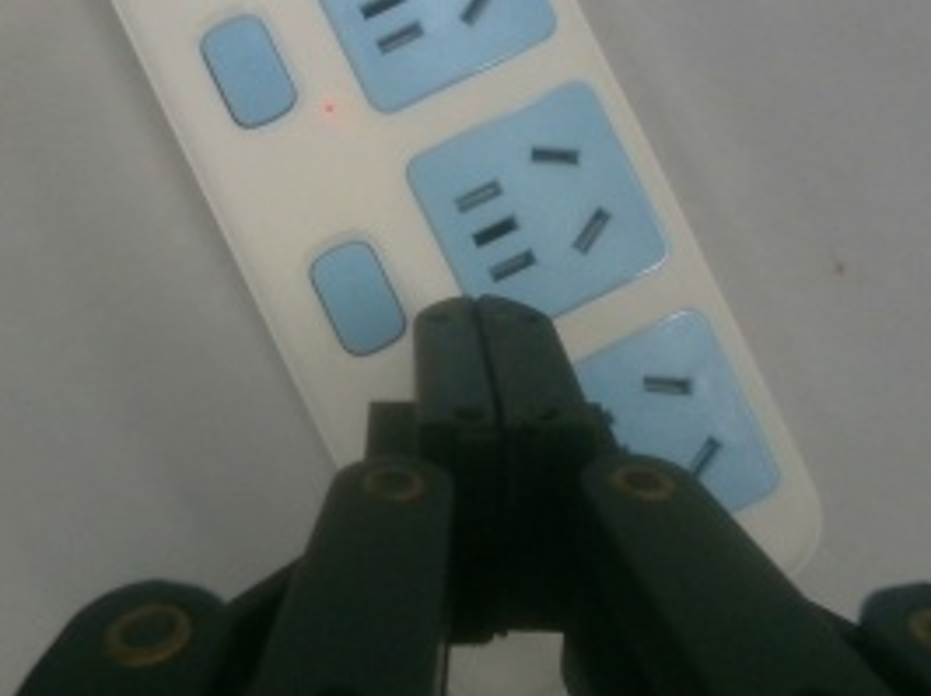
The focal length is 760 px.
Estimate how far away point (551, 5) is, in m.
0.126
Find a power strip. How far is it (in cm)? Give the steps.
Position in the image: (397, 106)
Opposite edges: (264, 309), (639, 127)
Size in the image = sqrt((639 - 264)^2 + (309 - 127)^2) = 417 px
Actual size ≈ 6.9 cm
Distance from the camera = focal length * actual size / size in the image = 760 * 6.9 / 417 = 12.6 cm
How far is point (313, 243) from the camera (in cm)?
12.6
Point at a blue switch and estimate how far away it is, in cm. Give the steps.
Position in the image: (246, 68)
Opposite edges: (226, 24), (270, 119)
Size in the image = sqrt((270 - 226)^2 + (119 - 24)^2) = 105 px
Actual size ≈ 1.7 cm
Distance from the camera = focal length * actual size / size in the image = 760 * 1.7 / 105 = 12.3 cm
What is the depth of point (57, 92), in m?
0.154
